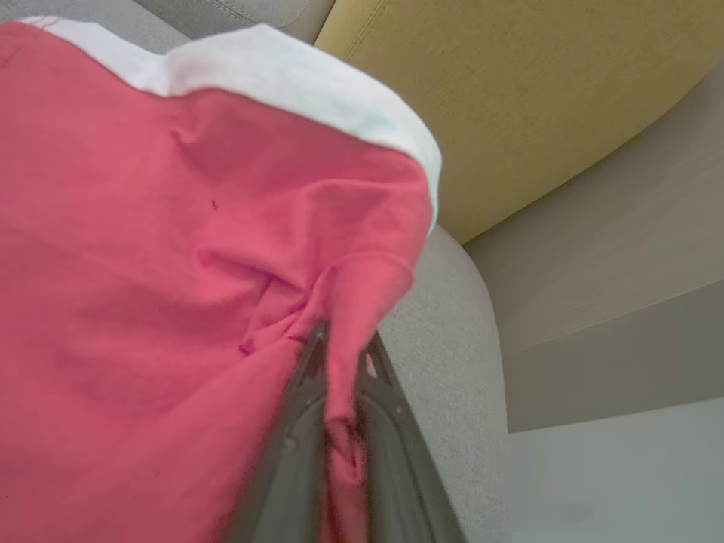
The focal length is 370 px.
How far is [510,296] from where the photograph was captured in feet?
1.53

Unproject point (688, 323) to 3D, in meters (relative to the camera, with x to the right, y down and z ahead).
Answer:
(0.287, 0.045, 0.331)

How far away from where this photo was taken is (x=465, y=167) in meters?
0.44

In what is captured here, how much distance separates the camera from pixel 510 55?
13.65 inches

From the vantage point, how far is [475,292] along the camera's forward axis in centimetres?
42.7

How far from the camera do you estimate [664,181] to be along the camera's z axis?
1.250ft

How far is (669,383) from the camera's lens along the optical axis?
391 millimetres

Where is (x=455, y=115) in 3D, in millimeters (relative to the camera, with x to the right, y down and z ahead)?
(94, -157, 394)

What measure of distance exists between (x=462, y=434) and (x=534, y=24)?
34.2 cm

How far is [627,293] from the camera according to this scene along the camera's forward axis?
0.35 metres

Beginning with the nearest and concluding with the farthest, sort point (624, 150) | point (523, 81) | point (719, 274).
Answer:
point (719, 274) → point (523, 81) → point (624, 150)

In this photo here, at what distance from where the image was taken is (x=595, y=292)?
0.38 metres

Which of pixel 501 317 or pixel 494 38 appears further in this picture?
pixel 501 317

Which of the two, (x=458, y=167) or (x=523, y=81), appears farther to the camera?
(x=458, y=167)

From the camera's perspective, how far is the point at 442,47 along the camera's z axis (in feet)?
1.15

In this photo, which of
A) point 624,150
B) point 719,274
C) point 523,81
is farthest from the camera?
point 624,150

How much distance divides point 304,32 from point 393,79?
21.0 centimetres

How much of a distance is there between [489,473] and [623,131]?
0.36 m

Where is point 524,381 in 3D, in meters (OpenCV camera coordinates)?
(0.191, 0.130, 0.438)

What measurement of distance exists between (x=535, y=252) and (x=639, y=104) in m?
0.18

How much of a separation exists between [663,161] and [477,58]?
0.22 meters

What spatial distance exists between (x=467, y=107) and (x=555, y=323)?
0.783ft

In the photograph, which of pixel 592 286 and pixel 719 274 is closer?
pixel 719 274
